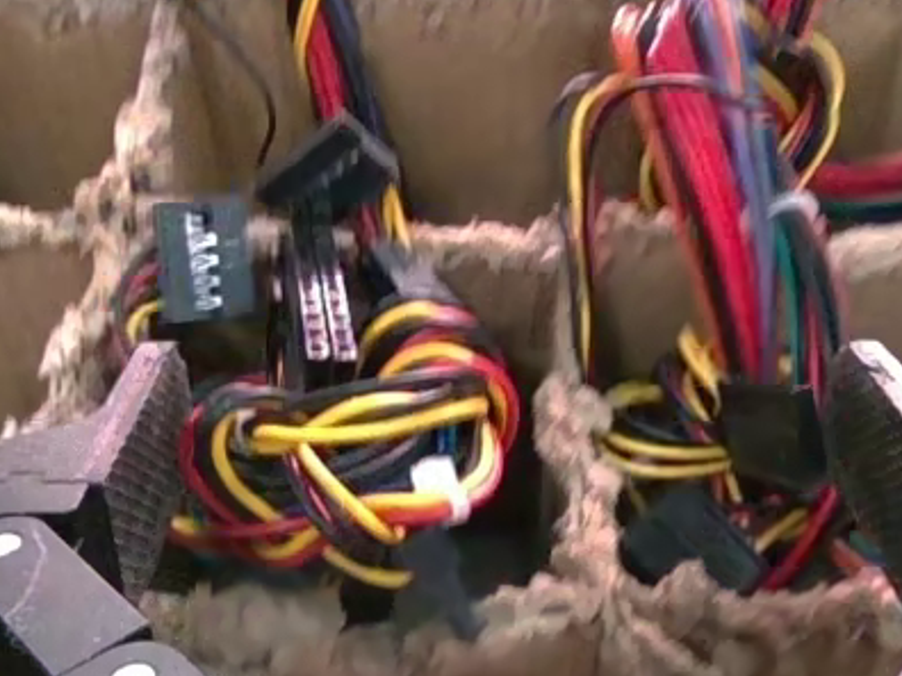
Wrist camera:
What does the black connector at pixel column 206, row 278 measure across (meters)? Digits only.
0.016
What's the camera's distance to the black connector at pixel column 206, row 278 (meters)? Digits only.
0.175
